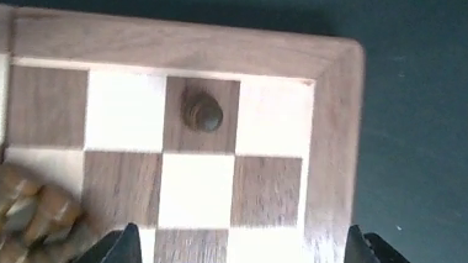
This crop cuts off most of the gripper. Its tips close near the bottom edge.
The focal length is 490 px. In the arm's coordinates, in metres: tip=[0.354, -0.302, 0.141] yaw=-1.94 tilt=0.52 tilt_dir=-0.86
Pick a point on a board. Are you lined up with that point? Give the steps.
Board: at (334, 150)
Where the gripper would land: (181, 174)
Offset right in the image ≈ 0.065 m
Offset up in the image ≈ 0.008 m
Image right, in the arm's axes = (cos(yaw), sin(yaw)) = (cos(-1.94), sin(-1.94)) = (-0.361, -0.933)
Image up, in the arm's axes = (-sin(yaw), cos(yaw)) = (0.933, -0.361)
Move = offset right × image right + offset up × image up = 0.065 × (-0.361, -0.933) + 0.008 × (0.933, -0.361) = (-0.016, -0.064) m
Goal = tip + move = (0.354, -0.302) + (-0.016, -0.064) = (0.338, -0.366) m
Distance to move = √((-0.016)² + (-0.064)²) = 0.066 m
Lined up (within 0.02 m)? 0.066 ≥ 0.02, so no
